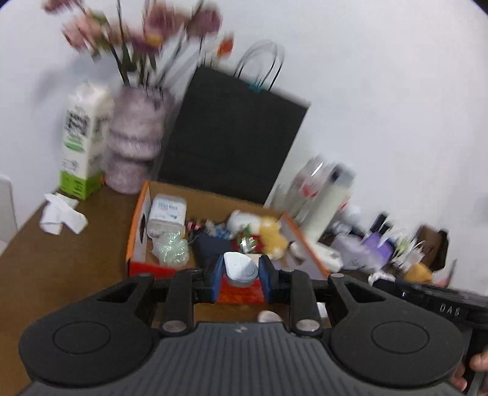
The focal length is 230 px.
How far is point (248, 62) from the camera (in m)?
0.47
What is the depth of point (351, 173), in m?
0.50
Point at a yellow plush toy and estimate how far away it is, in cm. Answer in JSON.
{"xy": [275, 244], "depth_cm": 44.8}
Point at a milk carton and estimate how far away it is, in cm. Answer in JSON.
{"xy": [90, 107], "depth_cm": 30.4}
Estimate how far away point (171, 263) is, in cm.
30.9
